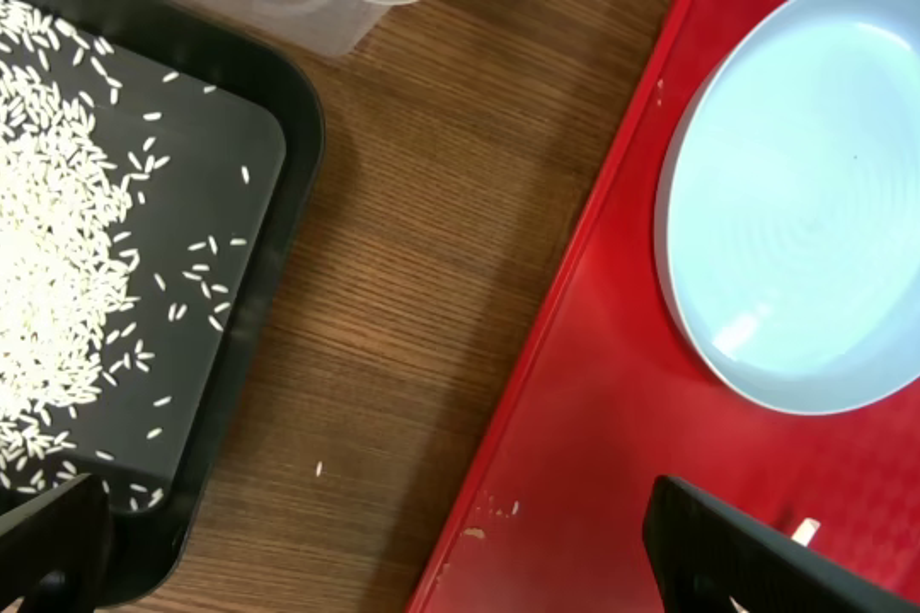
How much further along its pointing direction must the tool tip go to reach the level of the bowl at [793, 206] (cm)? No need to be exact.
Approximately 17 centimetres.

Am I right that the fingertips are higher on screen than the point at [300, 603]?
Yes.

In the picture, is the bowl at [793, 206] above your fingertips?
Yes.

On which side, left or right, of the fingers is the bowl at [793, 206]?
Right.

